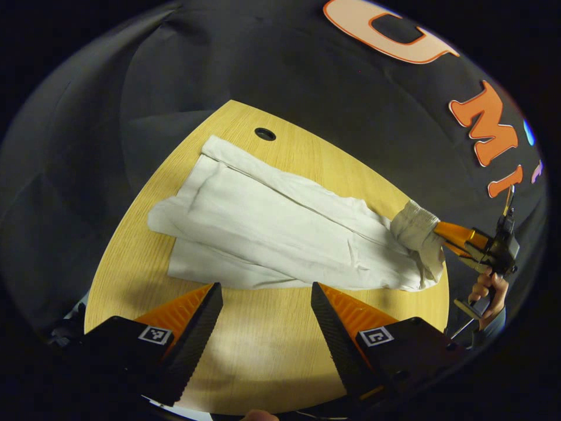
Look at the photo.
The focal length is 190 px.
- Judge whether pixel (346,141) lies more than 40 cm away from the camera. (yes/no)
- yes
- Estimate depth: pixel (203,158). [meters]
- Close to 0.304 m.
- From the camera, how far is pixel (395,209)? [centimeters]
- 58.3 cm, roughly.
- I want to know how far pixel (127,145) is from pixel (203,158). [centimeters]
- Around 22.1 cm, point to point.
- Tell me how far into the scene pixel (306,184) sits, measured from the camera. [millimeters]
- I'd say 388 mm.
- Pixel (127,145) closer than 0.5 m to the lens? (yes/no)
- yes
